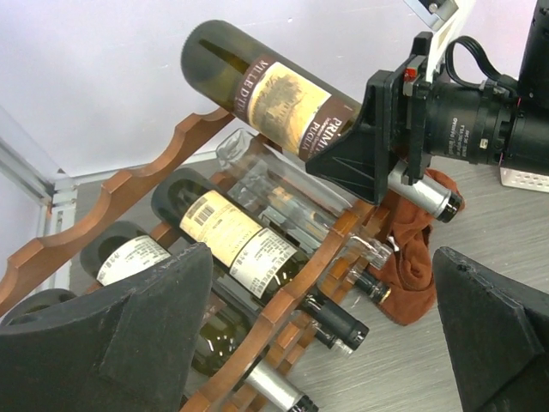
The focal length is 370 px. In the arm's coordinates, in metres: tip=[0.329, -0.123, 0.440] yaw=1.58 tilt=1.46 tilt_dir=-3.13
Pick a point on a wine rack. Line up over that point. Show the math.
Wine rack: pixel (23, 275)
Going straight down, the gripper lands at: (317, 395)
Gap right in the image ≈ -0.257 m
Gap up in the image ≈ 0.059 m
Image right, in the arm's axes = (cos(yaw), sin(yaw)) = (cos(1.58), sin(1.58)) = (-0.009, 1.000)
Image up, in the arm's axes = (-sin(yaw), cos(yaw)) = (-1.000, -0.009)
Move = gap right × image right + gap up × image up = -0.257 × (-0.009, 1.000) + 0.059 × (-1.000, -0.009) = (-0.057, -0.258) m
New position = tip + move = (0.329, -0.123) + (-0.057, -0.258) = (0.272, -0.381) m
Distance to move = √((-0.057)² + (-0.258)²) = 0.264 m
Lined up before the move (within 0.02 m)? 0.264 ≥ 0.02, so no
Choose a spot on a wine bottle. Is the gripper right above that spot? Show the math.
Wine bottle: pixel (260, 257)
Going straight down, the gripper lands at: (317, 395)
Gap right in the image ≈ -0.064 m
Gap up in the image ≈ 0.109 m
Image right, in the arm's axes = (cos(yaw), sin(yaw)) = (cos(1.58), sin(1.58)) = (-0.009, 1.000)
Image up, in the arm's axes = (-sin(yaw), cos(yaw)) = (-1.000, -0.009)
Move = gap right × image right + gap up × image up = -0.064 × (-0.009, 1.000) + 0.109 × (-1.000, -0.009) = (-0.108, -0.065) m
New position = tip + move = (0.329, -0.123) + (-0.108, -0.065) = (0.221, -0.188) m
Distance to move = √((-0.108)² + (-0.065)²) = 0.126 m
Lined up (within 0.02 m)? 0.126 ≥ 0.02, so no
